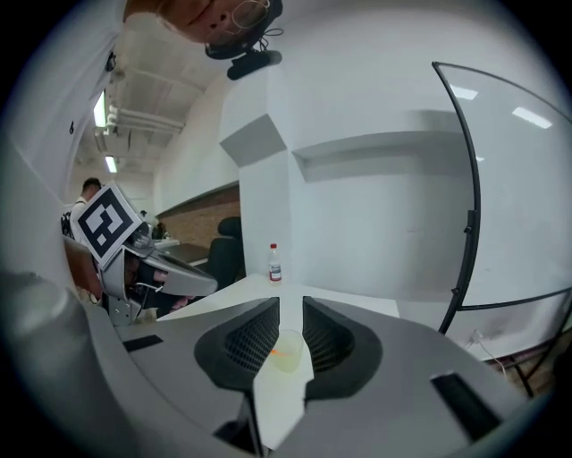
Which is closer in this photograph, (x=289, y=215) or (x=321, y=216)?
(x=289, y=215)

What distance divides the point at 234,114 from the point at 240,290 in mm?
963

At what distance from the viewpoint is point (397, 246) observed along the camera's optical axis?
54.7 centimetres

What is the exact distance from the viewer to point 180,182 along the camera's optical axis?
5.444 feet

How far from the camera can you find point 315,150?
2.077 ft

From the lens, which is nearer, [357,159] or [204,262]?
[357,159]

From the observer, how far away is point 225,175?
3.364 feet

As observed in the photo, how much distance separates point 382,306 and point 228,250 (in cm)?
111.5

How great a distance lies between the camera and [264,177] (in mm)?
714

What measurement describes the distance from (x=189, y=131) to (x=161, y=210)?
2273 millimetres

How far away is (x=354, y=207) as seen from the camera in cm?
64.5

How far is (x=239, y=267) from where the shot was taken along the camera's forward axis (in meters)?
0.996

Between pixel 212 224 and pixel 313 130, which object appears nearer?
pixel 313 130

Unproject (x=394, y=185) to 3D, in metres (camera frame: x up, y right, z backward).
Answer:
(0.206, 0.507, -0.524)

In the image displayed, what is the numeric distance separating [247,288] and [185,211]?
2.060 m

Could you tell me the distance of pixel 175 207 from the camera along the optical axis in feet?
7.145

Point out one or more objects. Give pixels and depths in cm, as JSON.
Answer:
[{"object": "cup", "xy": [288, 351], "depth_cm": 23.5}]

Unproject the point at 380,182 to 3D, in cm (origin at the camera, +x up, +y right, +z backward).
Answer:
(22.4, 45.0, -56.0)
